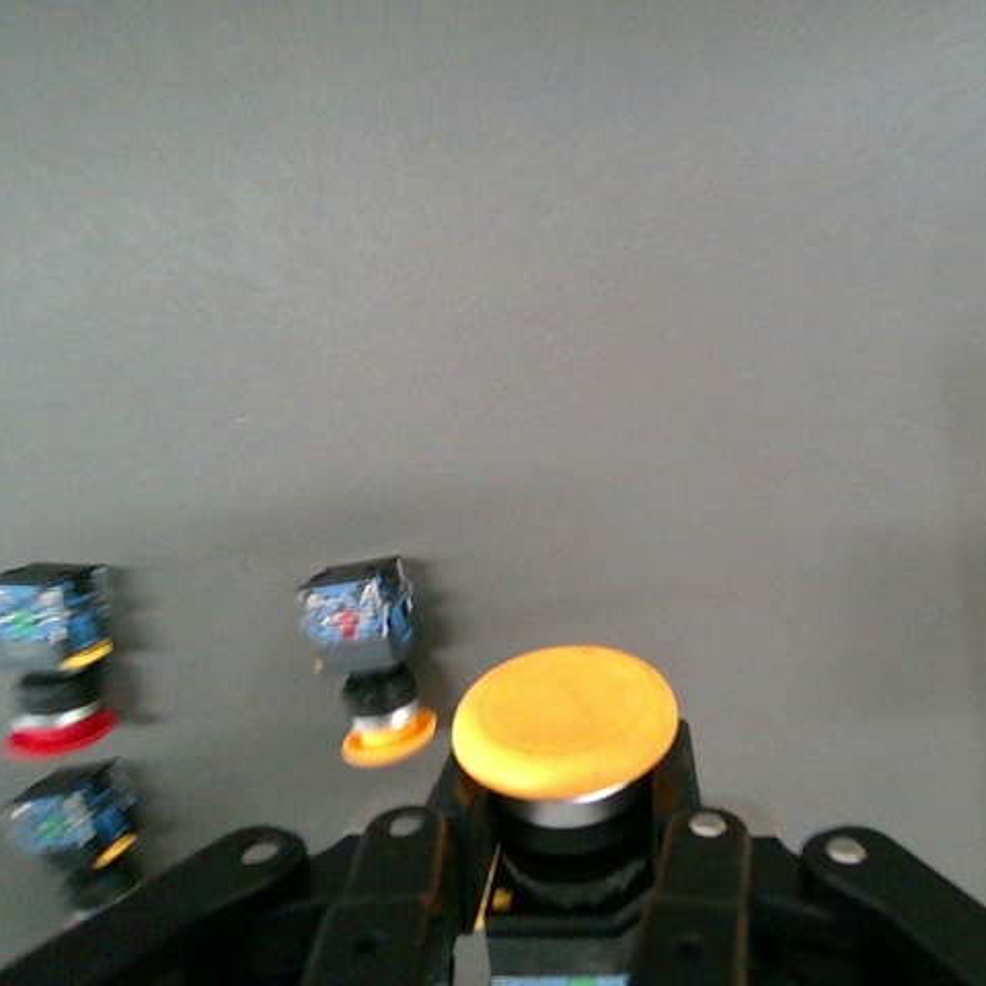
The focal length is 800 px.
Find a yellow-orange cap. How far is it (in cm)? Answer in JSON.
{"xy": [370, 748], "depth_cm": 33.1}
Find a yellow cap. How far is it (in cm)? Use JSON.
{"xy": [561, 724], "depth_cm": 13.4}
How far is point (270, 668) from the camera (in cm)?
35.9
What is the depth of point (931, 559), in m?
0.322
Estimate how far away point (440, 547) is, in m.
0.337
